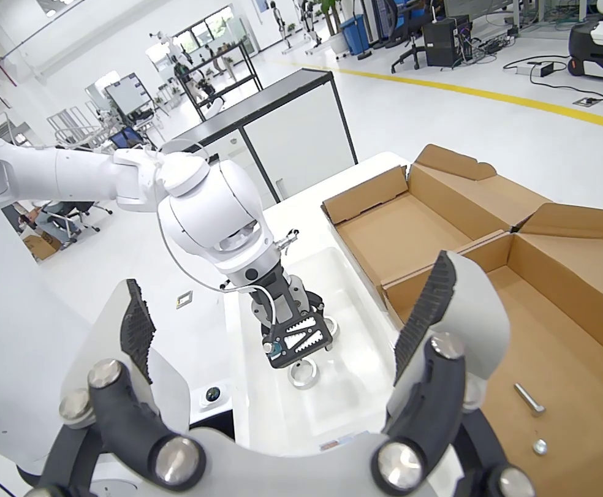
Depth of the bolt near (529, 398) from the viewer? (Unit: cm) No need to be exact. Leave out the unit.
33
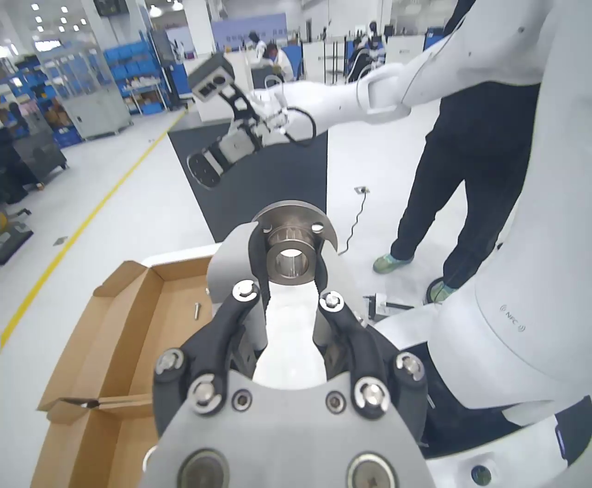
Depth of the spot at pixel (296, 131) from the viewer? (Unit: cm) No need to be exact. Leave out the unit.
44
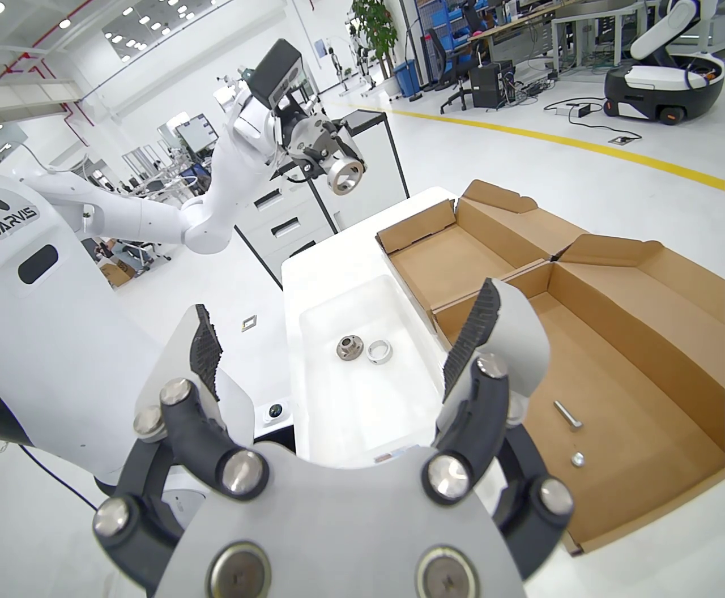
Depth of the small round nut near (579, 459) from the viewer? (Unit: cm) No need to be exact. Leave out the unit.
29
